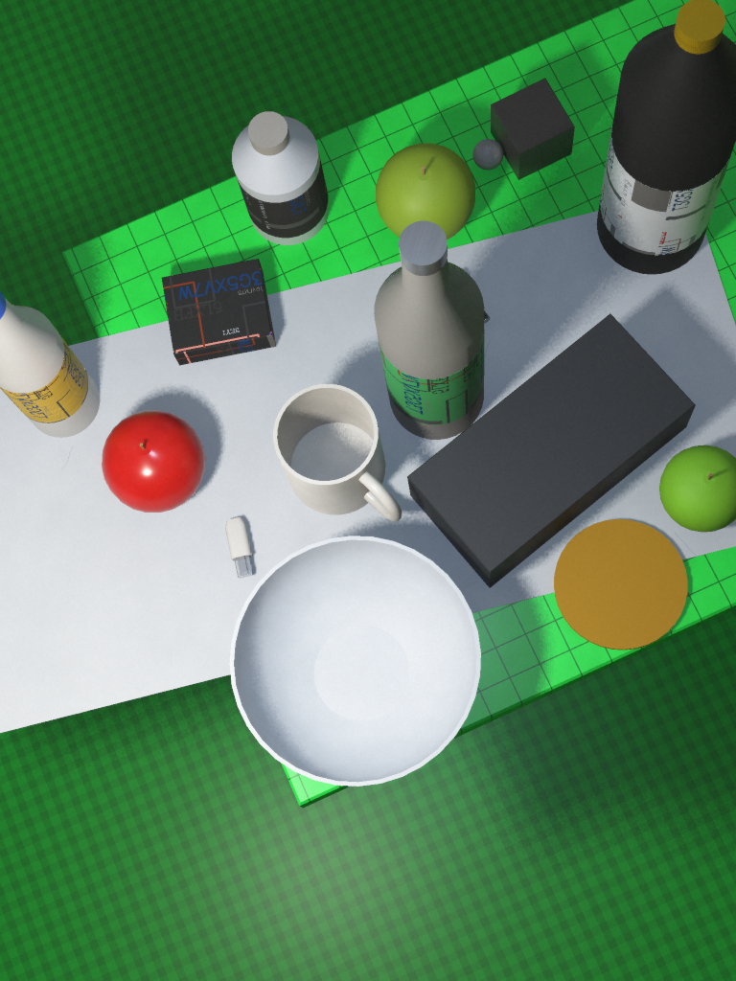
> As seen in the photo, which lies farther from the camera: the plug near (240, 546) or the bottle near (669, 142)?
The plug is deeper.
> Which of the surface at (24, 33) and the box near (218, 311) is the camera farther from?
The more distant is the surface at (24, 33).
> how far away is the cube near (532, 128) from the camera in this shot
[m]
1.28 meters, roughly.
